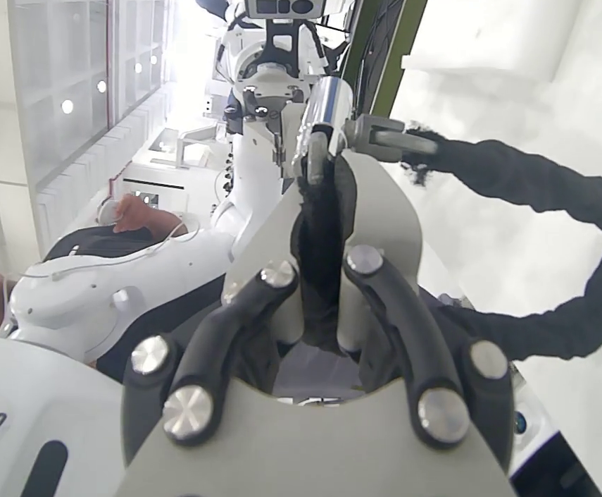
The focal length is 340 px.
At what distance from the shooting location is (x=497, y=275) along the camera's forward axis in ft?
1.162

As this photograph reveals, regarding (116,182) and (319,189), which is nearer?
(319,189)

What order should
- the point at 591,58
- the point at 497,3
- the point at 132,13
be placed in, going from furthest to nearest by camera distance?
1. the point at 132,13
2. the point at 497,3
3. the point at 591,58

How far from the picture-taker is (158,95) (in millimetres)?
6403

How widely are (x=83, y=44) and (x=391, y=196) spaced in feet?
23.262

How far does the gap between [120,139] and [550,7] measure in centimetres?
710.7

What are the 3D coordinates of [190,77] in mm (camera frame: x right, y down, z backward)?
(-2191, -3324, -6247)

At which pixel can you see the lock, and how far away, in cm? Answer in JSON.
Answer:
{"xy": [325, 107], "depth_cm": 11.7}

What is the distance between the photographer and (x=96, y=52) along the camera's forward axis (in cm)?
548.6

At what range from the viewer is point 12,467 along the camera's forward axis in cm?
26.5

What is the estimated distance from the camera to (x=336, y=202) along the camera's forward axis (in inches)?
4.36

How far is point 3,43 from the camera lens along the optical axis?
3568 millimetres

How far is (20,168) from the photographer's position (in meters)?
4.424

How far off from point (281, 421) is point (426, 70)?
0.507 meters

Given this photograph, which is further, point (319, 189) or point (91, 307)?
point (91, 307)

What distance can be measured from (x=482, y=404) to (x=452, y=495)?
1.8 cm

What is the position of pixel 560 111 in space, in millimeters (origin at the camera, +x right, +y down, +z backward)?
(241, -124, -277)

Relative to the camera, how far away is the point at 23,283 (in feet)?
1.482
